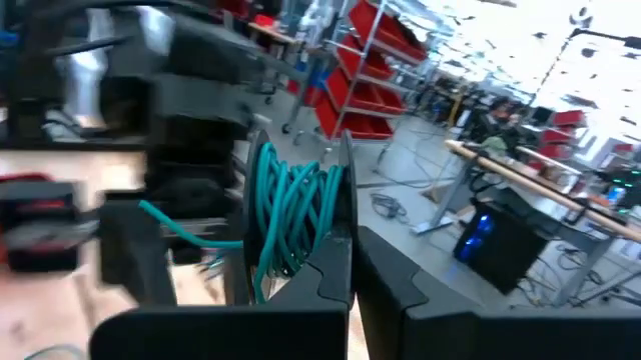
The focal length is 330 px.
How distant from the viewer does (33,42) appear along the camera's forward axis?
453 millimetres

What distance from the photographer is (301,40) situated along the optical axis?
339.3 centimetres

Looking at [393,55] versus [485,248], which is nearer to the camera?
[485,248]

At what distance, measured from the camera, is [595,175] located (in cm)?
205.2

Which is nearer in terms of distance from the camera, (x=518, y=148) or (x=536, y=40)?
(x=518, y=148)

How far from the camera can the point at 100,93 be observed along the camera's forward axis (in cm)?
23.9

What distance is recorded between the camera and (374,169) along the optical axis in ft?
11.894

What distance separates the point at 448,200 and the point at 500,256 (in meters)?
0.662

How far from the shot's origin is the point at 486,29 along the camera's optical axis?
4861mm

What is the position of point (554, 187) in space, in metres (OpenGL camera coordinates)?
(1.470, -0.036, -2.033)

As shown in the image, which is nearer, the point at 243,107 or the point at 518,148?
the point at 243,107

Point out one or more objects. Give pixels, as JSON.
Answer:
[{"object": "teal-green wire", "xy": [291, 214]}]

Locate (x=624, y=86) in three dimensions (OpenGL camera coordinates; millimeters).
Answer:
(3887, 1227, -4134)

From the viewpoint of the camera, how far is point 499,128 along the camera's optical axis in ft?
7.677

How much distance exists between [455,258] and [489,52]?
3924 mm

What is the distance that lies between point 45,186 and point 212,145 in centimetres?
9.4

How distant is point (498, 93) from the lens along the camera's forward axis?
5.032 m

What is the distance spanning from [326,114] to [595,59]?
3899 millimetres
